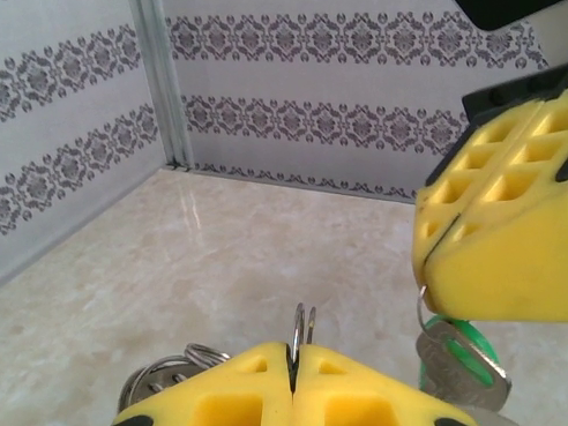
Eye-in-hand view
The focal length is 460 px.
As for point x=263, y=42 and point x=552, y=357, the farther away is point x=263, y=42.
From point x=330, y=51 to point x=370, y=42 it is 2.4 in.
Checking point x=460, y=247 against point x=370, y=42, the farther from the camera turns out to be point x=370, y=42.
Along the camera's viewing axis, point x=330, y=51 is 26.1 in out.
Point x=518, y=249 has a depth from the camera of 3.8 in.
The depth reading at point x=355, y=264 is 20.9 in.
